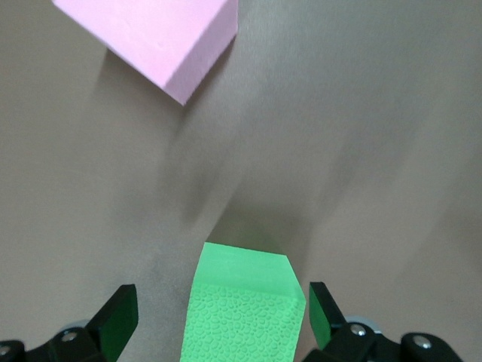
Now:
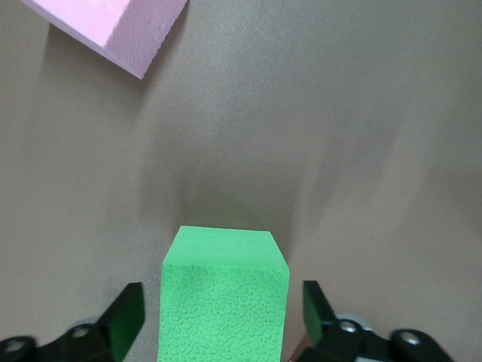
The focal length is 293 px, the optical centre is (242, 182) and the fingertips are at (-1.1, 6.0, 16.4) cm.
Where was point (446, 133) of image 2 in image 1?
[462, 181]
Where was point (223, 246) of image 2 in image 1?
[244, 269]
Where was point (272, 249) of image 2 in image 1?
[289, 276]
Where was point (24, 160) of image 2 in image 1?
[69, 168]
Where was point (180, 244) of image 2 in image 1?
[206, 262]
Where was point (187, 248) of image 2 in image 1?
[213, 267]
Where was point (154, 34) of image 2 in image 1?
[201, 69]
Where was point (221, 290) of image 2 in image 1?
[242, 312]
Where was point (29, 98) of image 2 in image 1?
[81, 113]
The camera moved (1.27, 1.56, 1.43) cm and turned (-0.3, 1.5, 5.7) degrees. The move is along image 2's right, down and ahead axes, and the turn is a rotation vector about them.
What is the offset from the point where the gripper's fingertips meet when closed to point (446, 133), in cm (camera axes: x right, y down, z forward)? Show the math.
Same point in image 1: (462, 181)
Lens distortion: small
With the camera's turn undone = (462, 181) rotated by (0.3, -1.5, -5.7) degrees = (449, 158)
Disparity in y = 158 − 133 = 25 px
Pixels from centre = 158 − 182 = -24 px
Depth = (focal length × move down − pixels from centre × move ahead) / disparity = (293 × 1.56 − (-24) × 1.43) / 25 = (457.08 − (-34.32)) / 25 = 491.4 / 25 = 19.7 cm
Right of the camera ≈ 14.0 cm
Down from the camera ≈ -3.3 cm
From the fingertips = (right, down, depth) − fingertips = (14.0, -3.3, 19.7) − (-1.1, 6.0, 16.4) = (15.1, -9.3, 3.3) cm
Between the fingers? no
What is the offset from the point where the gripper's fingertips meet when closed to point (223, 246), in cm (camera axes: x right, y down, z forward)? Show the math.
Same point in image 1: (244, 269)
Lens distortion: small
With the camera's turn undone = (244, 269) rotated by (0.3, -1.5, -5.7) degrees = (245, 267)
Disparity in x = 245 − 223 = 22 px
Pixels from centre = 245 − 242 = 3 px
Depth = (focal length × move right − pixels from centre × move ahead) / disparity = (293 × 1.27 − 3 × 1.43) / 22 = (372.11 − 4.29) / 22 = 367.82 / 22 = 16.7 cm
Right of the camera = (x − centre x) × depth / focal length = (223 − 242) × 16.7 / 293 = -1.1 cm
Down from the camera = (y − centre y) × depth / focal length = (246 − 182) × 16.7 / 293 = 3.6 cm
From the fingertips = (right, down, depth) − fingertips = (-1.1, 3.6, 16.7) − (-1.1, 6.0, 16.4) = (0.0, -2.4, 0.3) cm
Between the fingers? no
